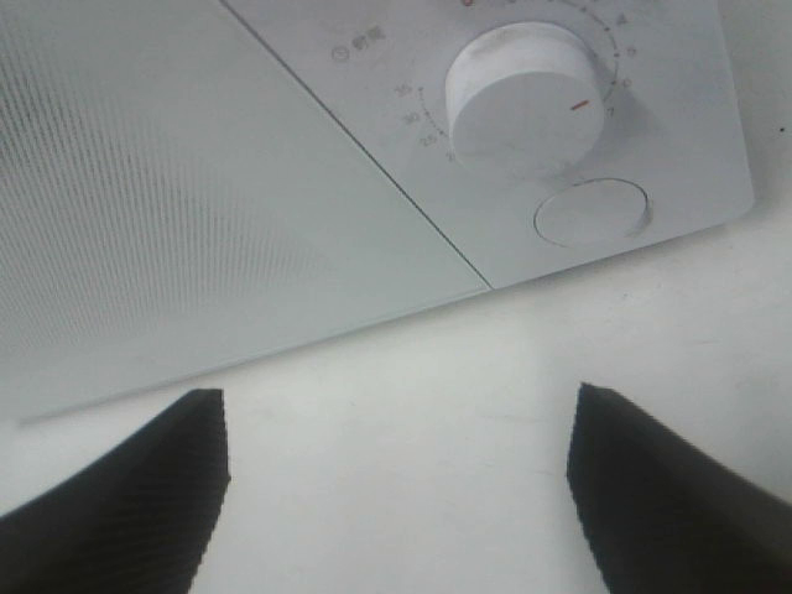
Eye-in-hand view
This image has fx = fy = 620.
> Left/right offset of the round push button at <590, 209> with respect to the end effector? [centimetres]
Right 6.5 centimetres.
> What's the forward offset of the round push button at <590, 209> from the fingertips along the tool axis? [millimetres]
About 91 millimetres.
